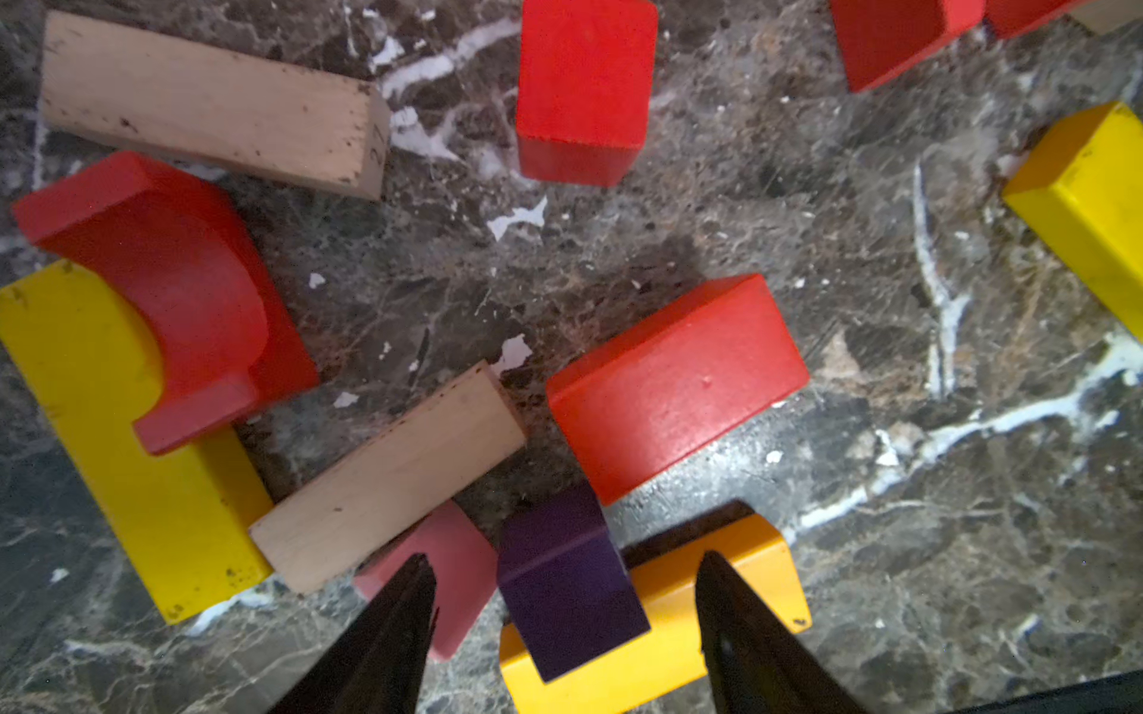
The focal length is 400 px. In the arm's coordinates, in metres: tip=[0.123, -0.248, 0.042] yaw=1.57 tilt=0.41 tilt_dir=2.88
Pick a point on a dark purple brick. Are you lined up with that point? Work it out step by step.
Dark purple brick: pixel (565, 586)
Spot straight below the gripper: (561, 568)
Error right in the picture ≈ 0.001 m
Error up in the picture ≈ -0.005 m
Picture right, in the arm's axes = (cos(yaw), sin(yaw)) = (cos(1.57), sin(1.57)) = (0.001, 1.000)
Picture up, in the arm's axes = (-sin(yaw), cos(yaw)) = (-1.000, 0.001)
Move = error right · picture right + error up · picture up = 0.001 · (0.001, 1.000) + (-0.005) · (-1.000, 0.001) = (0.005, 0.001) m
Target = tip + move = (0.123, -0.248) + (0.005, 0.001) = (0.128, -0.247) m
Distance to move = √(0.005² + 0.001²) = 0.005 m
Lined up (within 0.02 m)? 0.005 < 0.02, so yes
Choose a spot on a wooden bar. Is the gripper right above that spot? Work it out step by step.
Wooden bar: pixel (389, 475)
Spot straight below the gripper: (561, 568)
Error right in the picture ≈ -0.045 m
Error up in the picture ≈ 0.017 m
Picture right, in the arm's axes = (cos(yaw), sin(yaw)) = (cos(1.57), sin(1.57)) = (0.001, 1.000)
Picture up, in the arm's axes = (-sin(yaw), cos(yaw)) = (-1.000, 0.001)
Move = error right · picture right + error up · picture up = -0.045 · (0.001, 1.000) + 0.017 · (-1.000, 0.001) = (-0.017, -0.045) m
Target = tip + move = (0.123, -0.248) + (-0.017, -0.045) = (0.106, -0.293) m
Distance to move = √((-0.017)² + (-0.045)²) = 0.048 m
Lined up (within 0.02 m)? 0.048 ≥ 0.02, so no
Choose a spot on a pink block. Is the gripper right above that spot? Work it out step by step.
Pink block: pixel (454, 567)
Spot straight below the gripper: (561, 568)
Error right in the picture ≈ -0.029 m
Error up in the picture ≈ -0.011 m
Picture right, in the arm's axes = (cos(yaw), sin(yaw)) = (cos(1.57), sin(1.57)) = (0.001, 1.000)
Picture up, in the arm's axes = (-sin(yaw), cos(yaw)) = (-1.000, 0.001)
Move = error right · picture right + error up · picture up = -0.029 · (0.001, 1.000) + (-0.011) · (-1.000, 0.001) = (0.011, -0.029) m
Target = tip + move = (0.123, -0.248) + (0.011, -0.029) = (0.134, -0.277) m
Distance to move = √(0.011² + (-0.029)²) = 0.031 m
Lined up (within 0.02 m)? 0.031 ≥ 0.02, so no
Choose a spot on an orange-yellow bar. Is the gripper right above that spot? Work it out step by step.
Orange-yellow bar: pixel (679, 617)
Spot straight below the gripper: (561, 568)
Error right in the picture ≈ 0.035 m
Error up in the picture ≈ -0.025 m
Picture right, in the arm's axes = (cos(yaw), sin(yaw)) = (cos(1.57), sin(1.57)) = (0.001, 1.000)
Picture up, in the arm's axes = (-sin(yaw), cos(yaw)) = (-1.000, 0.001)
Move = error right · picture right + error up · picture up = 0.035 · (0.001, 1.000) + (-0.025) · (-1.000, 0.001) = (0.025, 0.035) m
Target = tip + move = (0.123, -0.248) + (0.025, 0.035) = (0.148, -0.213) m
Distance to move = √(0.025² + 0.035²) = 0.043 m
Lined up (within 0.02 m)? 0.043 ≥ 0.02, so no
